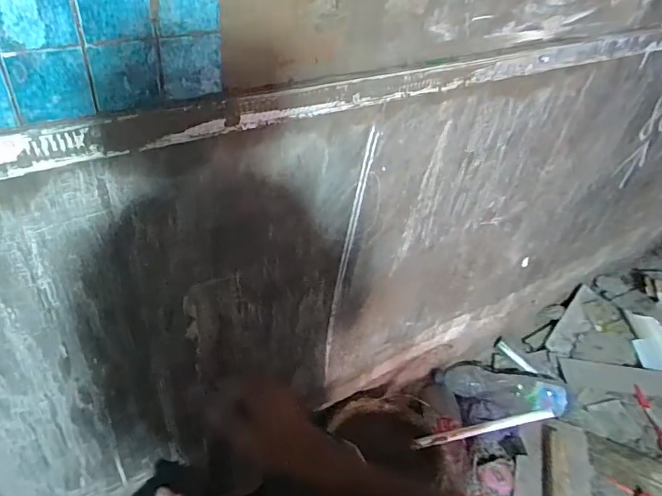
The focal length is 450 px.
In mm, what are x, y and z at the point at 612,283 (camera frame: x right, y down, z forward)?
(923, 116, 1585)

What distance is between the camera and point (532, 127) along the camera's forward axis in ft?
2.30

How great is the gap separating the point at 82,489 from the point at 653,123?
1.21m

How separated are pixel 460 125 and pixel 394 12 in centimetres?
20.9

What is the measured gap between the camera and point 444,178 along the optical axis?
2.146 ft

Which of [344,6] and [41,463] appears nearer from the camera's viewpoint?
[344,6]

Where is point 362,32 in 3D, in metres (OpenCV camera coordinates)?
(0.029, -0.200, 0.424)

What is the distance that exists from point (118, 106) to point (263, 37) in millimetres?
130

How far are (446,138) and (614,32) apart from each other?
286mm

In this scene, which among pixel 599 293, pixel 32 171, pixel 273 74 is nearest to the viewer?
pixel 32 171

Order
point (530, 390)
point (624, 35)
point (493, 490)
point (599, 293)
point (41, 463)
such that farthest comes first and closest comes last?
point (599, 293), point (530, 390), point (493, 490), point (624, 35), point (41, 463)

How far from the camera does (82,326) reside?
0.44 metres

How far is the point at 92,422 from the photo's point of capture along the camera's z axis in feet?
1.75

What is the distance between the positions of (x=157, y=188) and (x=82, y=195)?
6.3 centimetres

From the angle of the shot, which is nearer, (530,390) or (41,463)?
(41,463)

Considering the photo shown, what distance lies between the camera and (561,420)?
1.21 meters

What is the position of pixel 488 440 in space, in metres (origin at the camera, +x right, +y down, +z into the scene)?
(0.383, 0.472, 1.147)

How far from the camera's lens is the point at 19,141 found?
29.4 centimetres

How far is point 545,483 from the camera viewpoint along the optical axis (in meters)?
1.04

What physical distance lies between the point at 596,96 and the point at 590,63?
0.09 meters

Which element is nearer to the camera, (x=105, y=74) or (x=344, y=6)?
(x=105, y=74)

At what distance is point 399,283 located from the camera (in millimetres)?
772

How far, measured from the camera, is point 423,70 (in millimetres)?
482
